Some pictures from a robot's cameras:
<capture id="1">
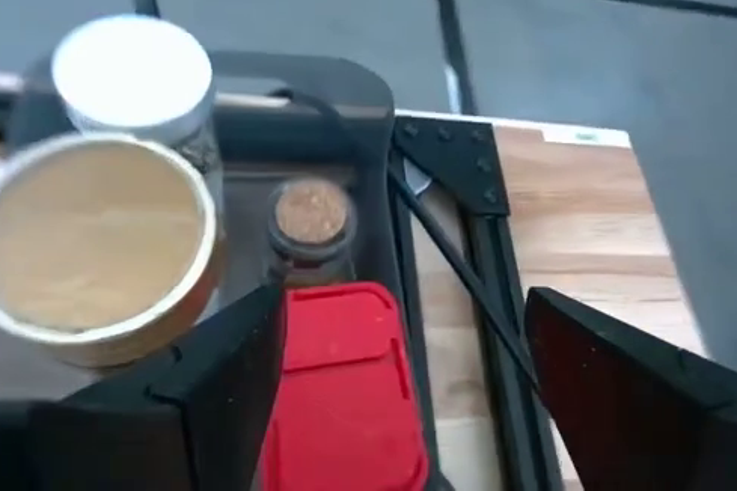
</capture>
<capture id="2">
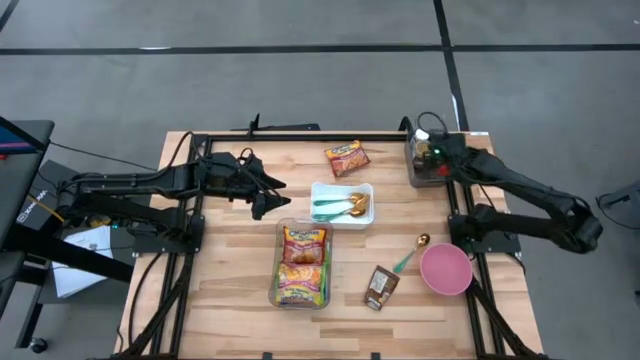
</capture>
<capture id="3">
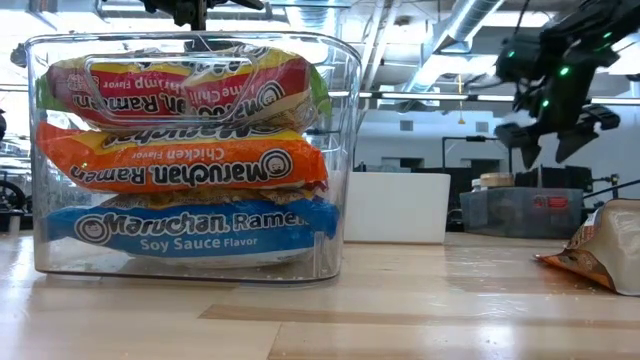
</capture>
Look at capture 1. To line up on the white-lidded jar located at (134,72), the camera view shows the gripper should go up.
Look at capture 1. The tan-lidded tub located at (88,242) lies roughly 8.3 centimeters from the fingertips.
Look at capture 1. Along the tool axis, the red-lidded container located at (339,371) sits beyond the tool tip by 3.1 centimeters.
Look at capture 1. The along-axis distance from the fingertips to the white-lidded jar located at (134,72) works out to 6.3 centimeters.
